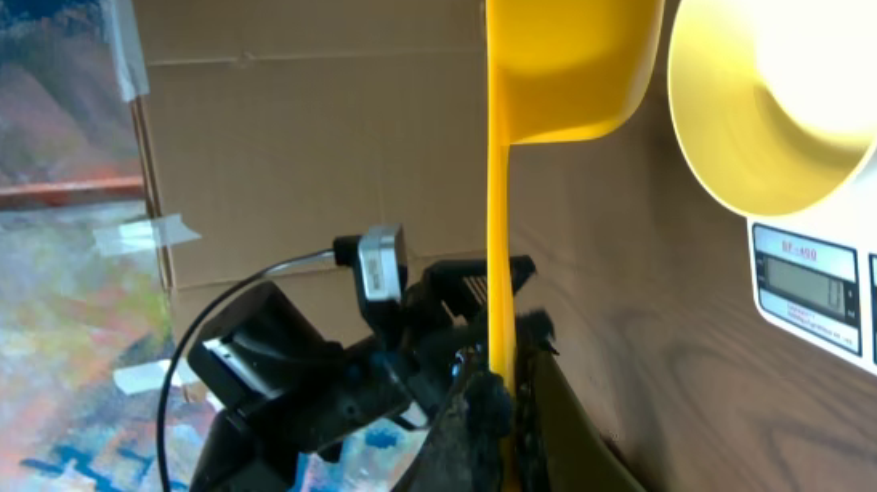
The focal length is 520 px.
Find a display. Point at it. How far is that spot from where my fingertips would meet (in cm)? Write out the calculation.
Where the fingertips would meet: at (490, 391), depth ≈ 9.5 cm
Display: at (794, 281), depth ≈ 28.0 cm
Forward = object depth - fingertip depth = 28.0 - 9.5 = 18.5 cm
Right of the fingertips ≈ 16.4 cm
Down from the fingertips ≈ 0.9 cm
Straight-line distance = sqrt(forward^2 + right^2 + down^2) = sqrt(18.5^2 + 16.4^2 + 0.9^2) = 24.7 cm
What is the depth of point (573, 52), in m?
0.105
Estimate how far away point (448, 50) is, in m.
0.949
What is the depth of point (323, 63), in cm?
90.2
